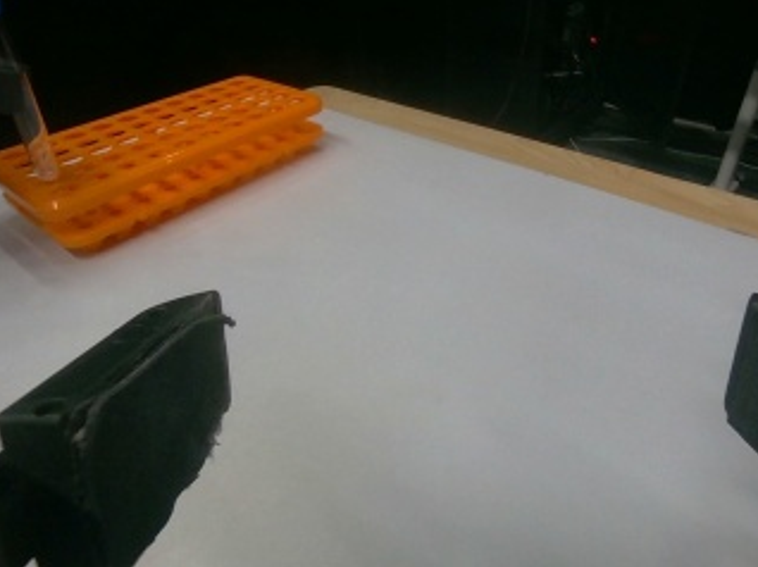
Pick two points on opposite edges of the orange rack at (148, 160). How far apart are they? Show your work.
Physical size ≈ 22.3 cm
Edge pixels: (19, 210), (305, 118)
Apparent size = √((305 − 19)² + (210 − 118)²) = 300 px
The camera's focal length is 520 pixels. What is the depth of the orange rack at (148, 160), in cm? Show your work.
Depth = focal length × physical size / apparent size = 520 × 22.3 / 300 = 38.7 cm
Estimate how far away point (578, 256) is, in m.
0.348
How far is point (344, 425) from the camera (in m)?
0.249
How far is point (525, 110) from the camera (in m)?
1.606
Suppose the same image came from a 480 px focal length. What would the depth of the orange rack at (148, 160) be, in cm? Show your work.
Depth = focal length × physical size / apparent size = 480 × 22.3 / 300 = 35.7 cm
